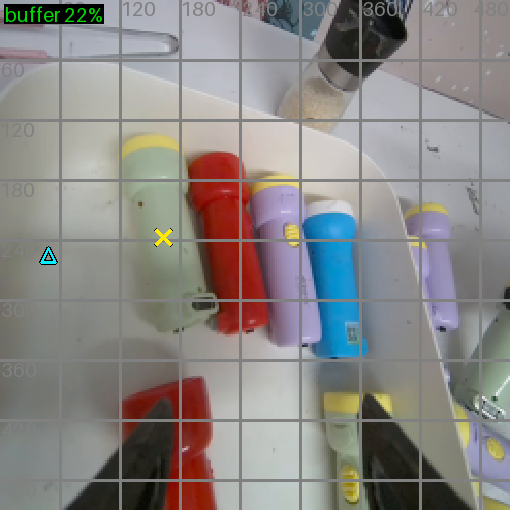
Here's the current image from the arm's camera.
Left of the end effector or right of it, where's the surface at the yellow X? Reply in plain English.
With the gripper as reference, the surface at the yellow X sits to the left.

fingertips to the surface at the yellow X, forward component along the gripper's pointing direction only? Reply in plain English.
Along the gripper's pointing direction, the surface at the yellow X lies ahead of the fingertips by 10.5 centimeters.

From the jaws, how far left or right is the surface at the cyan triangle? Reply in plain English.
Relative to the jaws, the side-to-side position of the surface at the cyan triangle is 13.5 centimeters left.

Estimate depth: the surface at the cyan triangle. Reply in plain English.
The distance between the lens and the surface at the cyan triangle is 18.7 centimeters.

